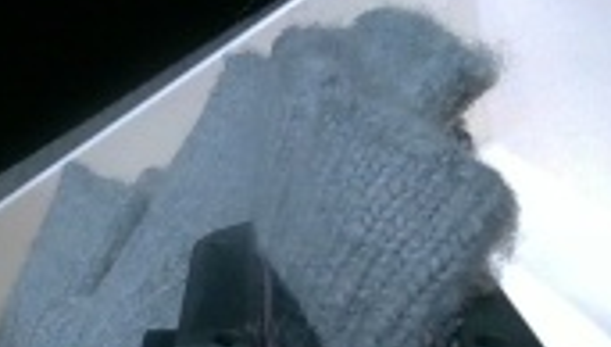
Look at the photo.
Farther one, the point at 376,126 or the point at 602,180?
Answer: the point at 602,180
hey which is further back, the point at 216,305 or the point at 584,305
Answer: the point at 584,305
the camera and the point at 384,212 more than 200 millimetres apart?
Answer: no
What depth would a depth sensor at the camera report for the point at 223,295? Give it in millimeters. No need to be exact. Write numbers in words.
Answer: eighty-seven millimetres
How far does the point at 309,187 lie from the point of view of this shot? Give it in millimeters. No need to be exact. Write numbers in words.
Answer: one hundred seven millimetres
Taking depth into account, what's the distance between the point at 602,180 and the point at 376,126? Give it in millimeters. No need to be exact. Write numbers in words.
Answer: two hundred sixty-seven millimetres
If you measured straight from the point at 223,295 to the point at 309,187 with a ruler, what would you get? Give it in millimeters. No need to be exact. Write numbers in words.
Answer: twenty-five millimetres
